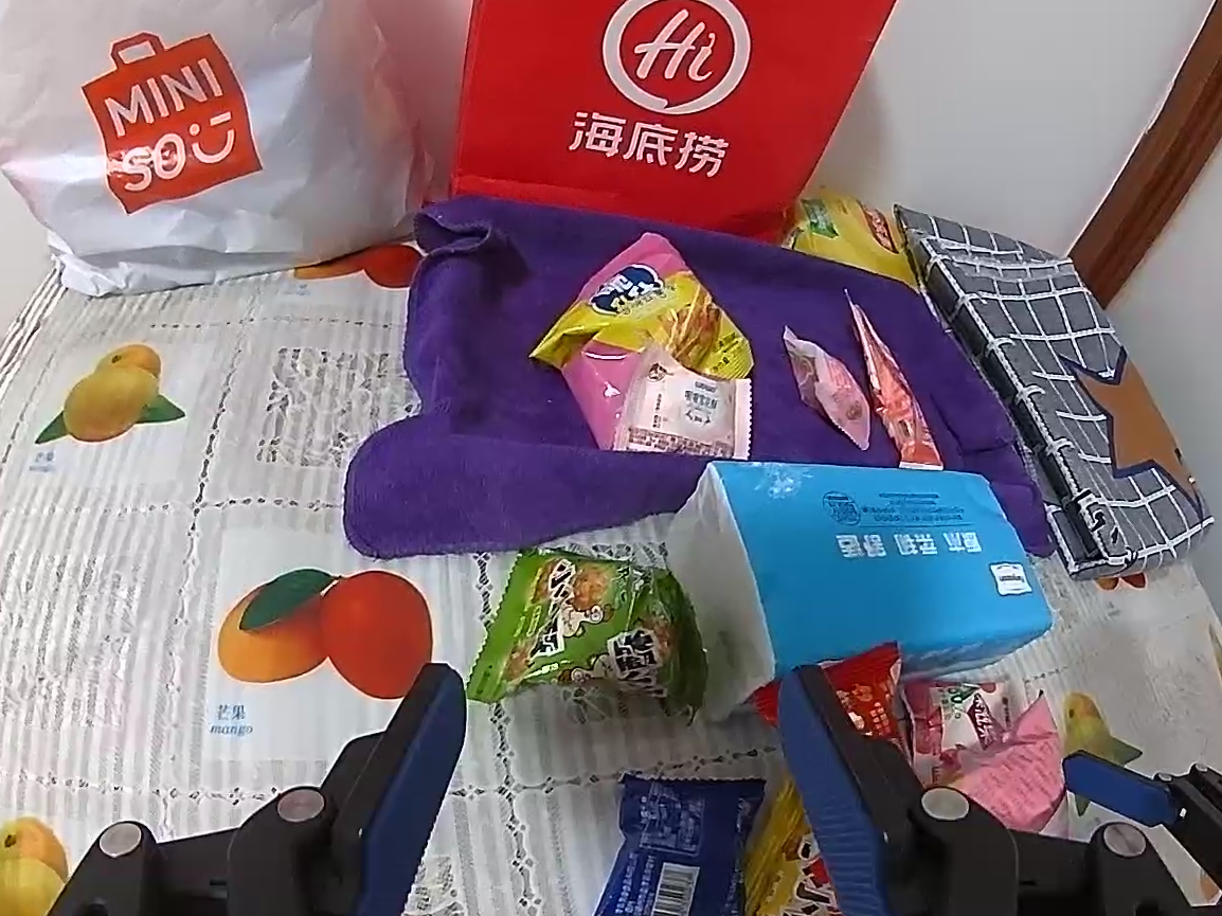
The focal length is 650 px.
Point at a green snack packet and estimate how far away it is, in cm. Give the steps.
Position in the image: (577, 618)
Edge pixels: (586, 687), (595, 557)
Size in the image = sqrt((595 - 586)**2 + (687 - 557)**2) = 130 px
Actual size ~ 4.4 cm
Depth = focal length * actual size / size in the image = 650 * 4.4 / 130 = 22.0 cm
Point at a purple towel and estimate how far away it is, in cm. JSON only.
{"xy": [501, 466], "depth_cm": 24.1}
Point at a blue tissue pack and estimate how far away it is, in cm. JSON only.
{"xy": [794, 567], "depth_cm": 21.7}
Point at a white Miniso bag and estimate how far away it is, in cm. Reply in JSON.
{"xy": [177, 55], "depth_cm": 19.2}
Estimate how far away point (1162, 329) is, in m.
0.521
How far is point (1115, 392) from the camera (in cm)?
46.4
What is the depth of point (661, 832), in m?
0.191
